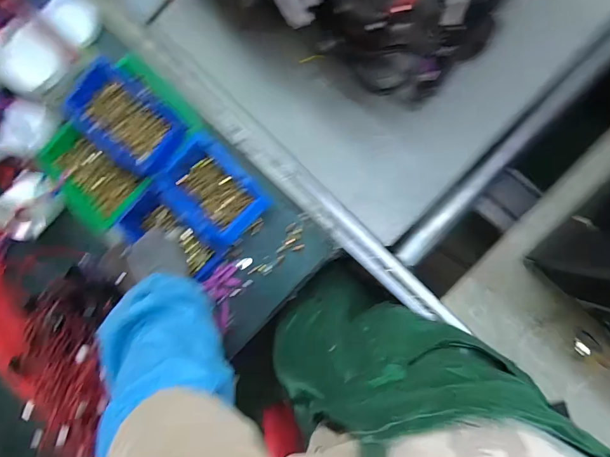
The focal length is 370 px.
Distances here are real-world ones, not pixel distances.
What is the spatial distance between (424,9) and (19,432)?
3.781ft

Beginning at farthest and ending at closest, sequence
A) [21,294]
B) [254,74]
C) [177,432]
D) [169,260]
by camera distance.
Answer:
[21,294] > [254,74] > [169,260] > [177,432]

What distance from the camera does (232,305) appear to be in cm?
62.7

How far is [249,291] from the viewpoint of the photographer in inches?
24.66

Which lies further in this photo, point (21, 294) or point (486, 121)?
point (21, 294)

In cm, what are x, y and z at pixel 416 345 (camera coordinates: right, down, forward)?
(13.7, 14.4, 44.0)

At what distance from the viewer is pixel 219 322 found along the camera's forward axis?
2.079 ft

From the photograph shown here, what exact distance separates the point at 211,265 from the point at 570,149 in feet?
2.366

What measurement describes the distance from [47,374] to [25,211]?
0.276 metres

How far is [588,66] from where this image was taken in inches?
22.03

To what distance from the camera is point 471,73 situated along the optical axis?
22.48 inches

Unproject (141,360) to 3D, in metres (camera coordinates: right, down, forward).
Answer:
(-0.154, 0.126, 0.349)

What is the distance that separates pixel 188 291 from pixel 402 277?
0.343 m

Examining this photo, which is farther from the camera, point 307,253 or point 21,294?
point 21,294

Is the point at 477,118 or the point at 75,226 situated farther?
the point at 75,226

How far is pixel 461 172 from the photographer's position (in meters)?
0.598

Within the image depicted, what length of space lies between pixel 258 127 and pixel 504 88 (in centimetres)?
40.8

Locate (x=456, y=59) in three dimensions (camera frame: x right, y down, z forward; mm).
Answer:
(238, -263, 569)

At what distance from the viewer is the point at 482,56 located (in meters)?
0.565

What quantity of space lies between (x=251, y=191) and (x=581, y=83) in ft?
1.820

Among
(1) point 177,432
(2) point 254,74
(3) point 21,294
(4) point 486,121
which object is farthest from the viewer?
(3) point 21,294

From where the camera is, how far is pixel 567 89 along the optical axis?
1.859ft

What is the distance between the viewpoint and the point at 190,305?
0.430 m
